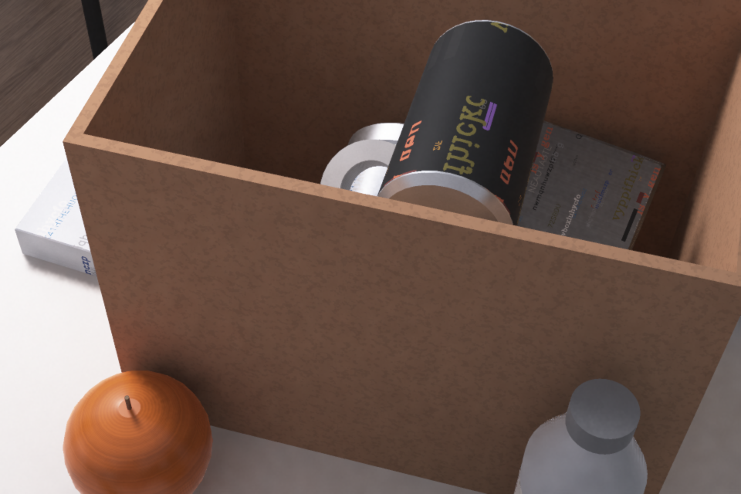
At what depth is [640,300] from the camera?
1.617 feet

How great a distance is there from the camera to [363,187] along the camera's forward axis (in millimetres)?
634

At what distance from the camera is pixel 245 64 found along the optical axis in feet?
2.366

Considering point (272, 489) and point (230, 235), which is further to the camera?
point (272, 489)

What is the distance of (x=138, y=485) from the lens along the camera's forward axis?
0.591 metres

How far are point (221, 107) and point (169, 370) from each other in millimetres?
170

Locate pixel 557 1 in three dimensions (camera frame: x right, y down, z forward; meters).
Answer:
(0.101, -0.132, 0.625)

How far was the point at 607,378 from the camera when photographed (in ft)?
1.774

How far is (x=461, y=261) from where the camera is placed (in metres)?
0.504

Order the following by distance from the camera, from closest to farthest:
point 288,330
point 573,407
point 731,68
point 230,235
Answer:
1. point 573,407
2. point 230,235
3. point 288,330
4. point 731,68

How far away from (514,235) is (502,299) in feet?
0.139

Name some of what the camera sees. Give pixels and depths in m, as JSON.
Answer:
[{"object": "box", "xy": [588, 188], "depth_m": 0.678}]

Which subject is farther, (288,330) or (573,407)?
(288,330)

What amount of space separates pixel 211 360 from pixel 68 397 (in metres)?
0.117

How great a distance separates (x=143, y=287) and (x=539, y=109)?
216mm

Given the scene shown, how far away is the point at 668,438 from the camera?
564 mm

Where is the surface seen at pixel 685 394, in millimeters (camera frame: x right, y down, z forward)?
(145, 68, 534)

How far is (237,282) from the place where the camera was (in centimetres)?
55.9
